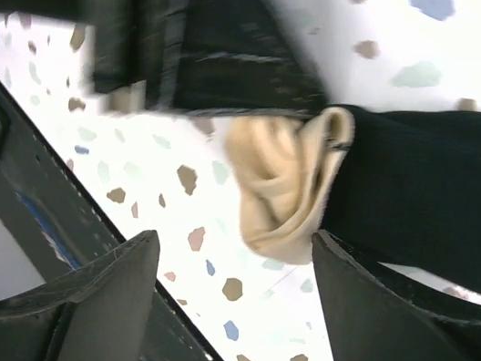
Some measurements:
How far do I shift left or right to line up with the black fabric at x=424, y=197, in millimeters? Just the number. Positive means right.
82

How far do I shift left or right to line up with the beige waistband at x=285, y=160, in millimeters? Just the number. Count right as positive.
22

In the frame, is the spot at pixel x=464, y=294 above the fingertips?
no

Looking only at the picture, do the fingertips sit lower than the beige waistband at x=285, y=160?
yes

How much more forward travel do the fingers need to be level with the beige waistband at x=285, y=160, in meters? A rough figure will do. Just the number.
0.03

